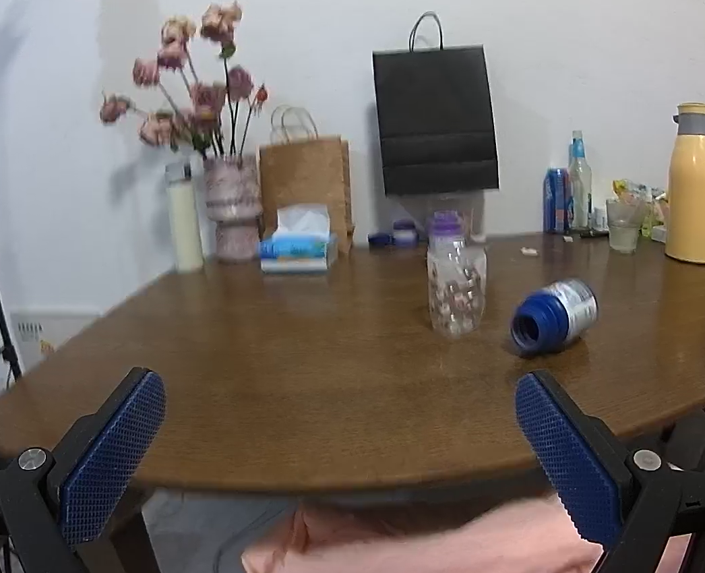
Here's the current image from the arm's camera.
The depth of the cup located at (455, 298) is 44.8 cm.
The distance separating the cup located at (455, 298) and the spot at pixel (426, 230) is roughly 59.9 cm.
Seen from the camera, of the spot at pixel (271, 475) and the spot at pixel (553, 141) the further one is the spot at pixel (553, 141).
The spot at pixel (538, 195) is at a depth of 100.6 cm.
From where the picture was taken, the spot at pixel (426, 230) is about 102.2 cm away.
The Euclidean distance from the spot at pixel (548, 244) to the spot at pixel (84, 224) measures 123.2 cm.
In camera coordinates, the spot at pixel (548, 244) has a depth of 88.1 cm.
